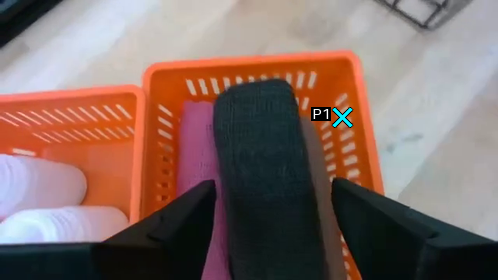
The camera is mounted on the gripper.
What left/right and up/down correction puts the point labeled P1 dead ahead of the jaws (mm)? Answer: right 40, then up 22
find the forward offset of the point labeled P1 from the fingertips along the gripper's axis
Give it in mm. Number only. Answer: 38
